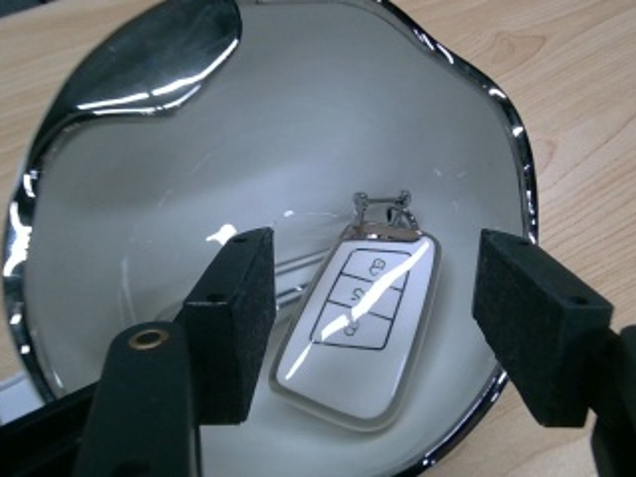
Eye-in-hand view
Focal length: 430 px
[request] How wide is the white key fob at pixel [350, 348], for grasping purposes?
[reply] 3.8 cm
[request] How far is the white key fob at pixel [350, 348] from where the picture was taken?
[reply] 13.0 cm
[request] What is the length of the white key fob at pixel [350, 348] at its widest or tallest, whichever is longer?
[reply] 7.6 cm
